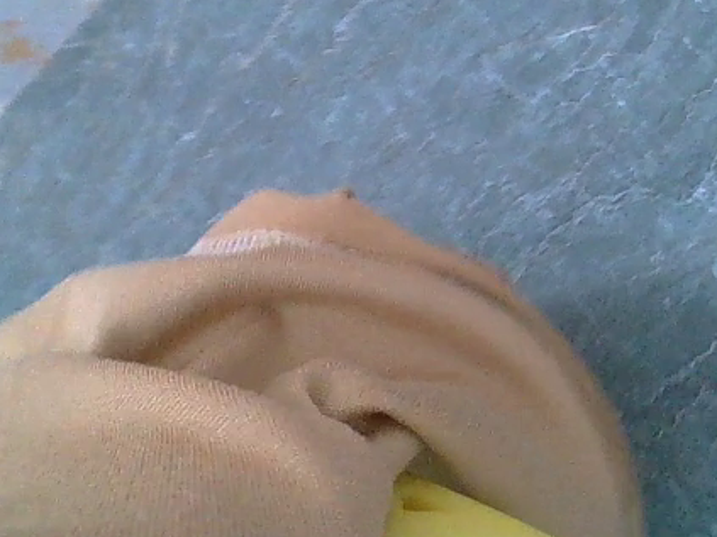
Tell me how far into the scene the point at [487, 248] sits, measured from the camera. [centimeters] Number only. 25.5
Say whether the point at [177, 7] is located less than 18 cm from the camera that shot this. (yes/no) No.
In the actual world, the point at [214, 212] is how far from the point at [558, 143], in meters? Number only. 0.193
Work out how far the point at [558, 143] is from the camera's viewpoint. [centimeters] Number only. 24.0
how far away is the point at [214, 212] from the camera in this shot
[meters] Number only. 0.360
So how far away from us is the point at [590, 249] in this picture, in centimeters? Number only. 23.0
